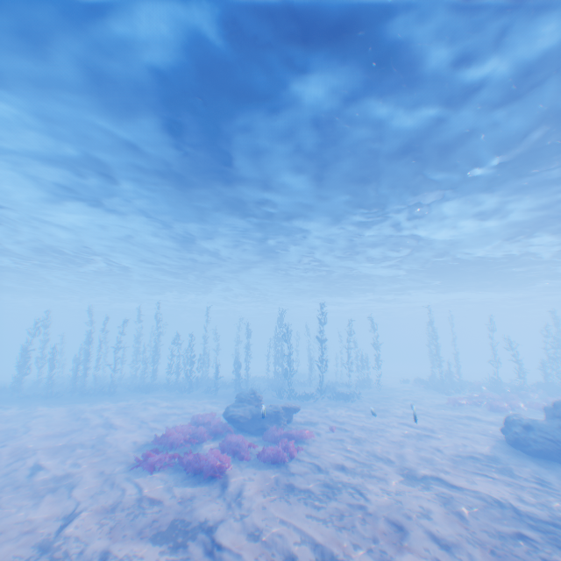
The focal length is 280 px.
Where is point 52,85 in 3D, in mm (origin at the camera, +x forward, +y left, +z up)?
(9258, 7536, 6437)

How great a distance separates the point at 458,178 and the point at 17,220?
27.8 meters

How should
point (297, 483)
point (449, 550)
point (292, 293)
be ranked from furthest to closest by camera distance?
point (292, 293) > point (297, 483) > point (449, 550)

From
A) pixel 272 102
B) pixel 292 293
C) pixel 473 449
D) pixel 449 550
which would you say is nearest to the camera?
pixel 449 550

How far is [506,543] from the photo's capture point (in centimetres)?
644

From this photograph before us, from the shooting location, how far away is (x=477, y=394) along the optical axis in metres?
23.6

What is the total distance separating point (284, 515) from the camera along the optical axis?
7.41 m

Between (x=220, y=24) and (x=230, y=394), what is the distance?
25.0 metres

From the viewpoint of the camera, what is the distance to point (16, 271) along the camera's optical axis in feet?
109

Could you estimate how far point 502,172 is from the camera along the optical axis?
13773 mm

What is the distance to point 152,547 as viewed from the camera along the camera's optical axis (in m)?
6.24

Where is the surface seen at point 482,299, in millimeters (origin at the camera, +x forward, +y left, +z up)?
(51875, -37366, -3485)

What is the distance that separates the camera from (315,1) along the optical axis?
695 centimetres

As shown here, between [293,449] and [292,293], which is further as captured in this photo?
[292,293]

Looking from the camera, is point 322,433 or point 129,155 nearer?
point 129,155

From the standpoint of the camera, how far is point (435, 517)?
24.2ft

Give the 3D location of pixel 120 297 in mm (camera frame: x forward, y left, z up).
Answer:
(52062, 29692, -3173)

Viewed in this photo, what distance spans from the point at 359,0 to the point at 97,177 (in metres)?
13.7

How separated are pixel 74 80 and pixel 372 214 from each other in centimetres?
1582

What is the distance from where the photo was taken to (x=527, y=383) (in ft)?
110

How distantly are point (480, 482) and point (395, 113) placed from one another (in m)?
13.1

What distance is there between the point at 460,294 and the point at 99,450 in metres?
51.5
